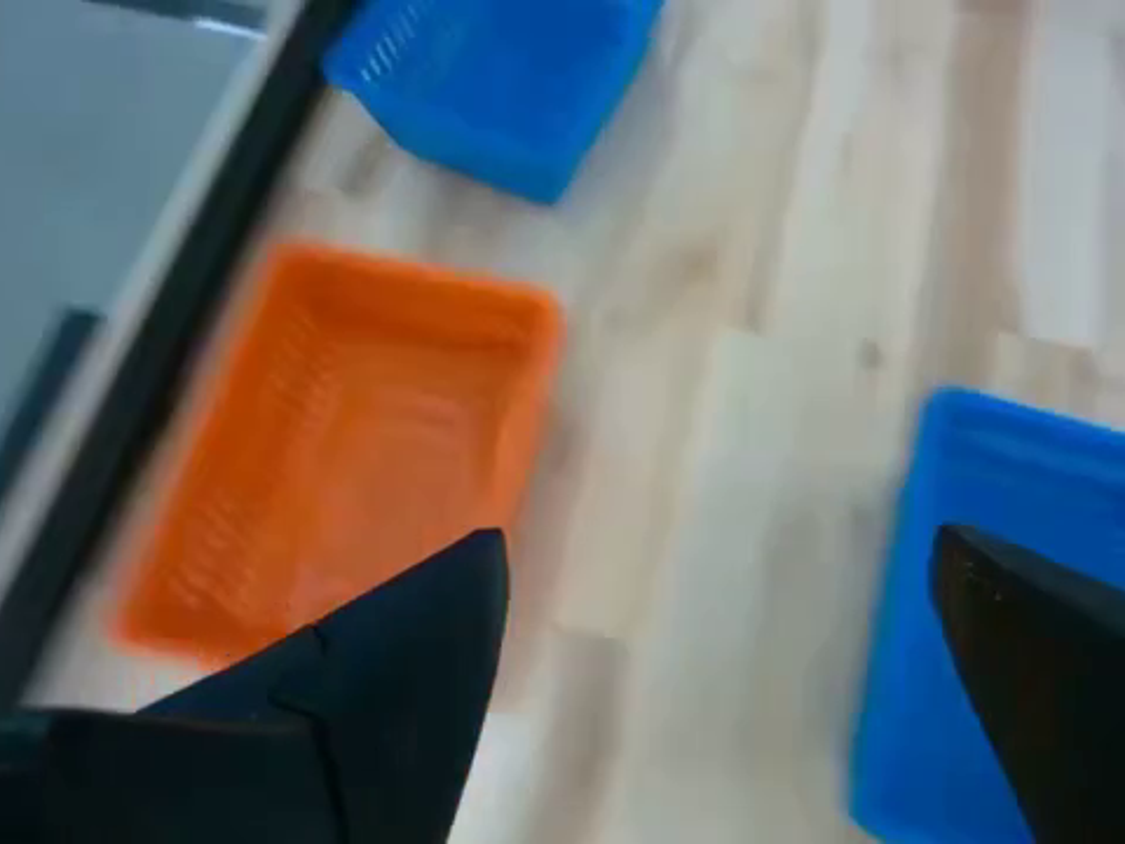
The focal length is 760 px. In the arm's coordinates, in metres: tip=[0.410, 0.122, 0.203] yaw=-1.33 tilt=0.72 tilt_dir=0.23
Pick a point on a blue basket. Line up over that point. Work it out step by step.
Blue basket: at (1119, 502)
Going straight down, the gripper lands at: (673, 668)
Gap right in the picture ≈ 0.180 m
Gap up in the picture ≈ 0.062 m
Picture right, in the arm's axes = (cos(yaw), sin(yaw)) = (cos(-1.33), sin(-1.33)) = (0.238, -0.971)
Picture up, in the arm's axes = (-sin(yaw), cos(yaw)) = (0.971, 0.238)
Move = gap right × picture right + gap up × picture up = 0.180 × (0.238, -0.971) + 0.062 × (0.971, 0.238) = (0.103, -0.160) m
New position = tip + move = (0.410, 0.122) + (0.103, -0.160) = (0.513, -0.038) m
Length of the move = √(0.103² + (-0.160)²) = 0.190 m
Lined up before moving (within 0.02 m)? 0.190 ≥ 0.02, so no
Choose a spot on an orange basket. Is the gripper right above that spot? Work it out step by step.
Orange basket: at (357, 455)
Going straight down, the gripper lands at: (673, 668)
Gap right in the picture ≈ -0.133 m
Gap up in the picture ≈ 0.085 m
Picture right, in the arm's axes = (cos(yaw), sin(yaw)) = (cos(-1.33), sin(-1.33)) = (0.238, -0.971)
Picture up, in the arm's axes = (-sin(yaw), cos(yaw)) = (0.971, 0.238)
Move = gap right × picture right + gap up × picture up = -0.133 × (0.238, -0.971) + 0.085 × (0.971, 0.238) = (0.051, 0.149) m
New position = tip + move = (0.410, 0.122) + (0.051, 0.149) = (0.461, 0.271) m
Length of the move = √(0.051² + 0.149²) = 0.157 m
Lined up (within 0.02 m)? 0.157 ≥ 0.02, so no
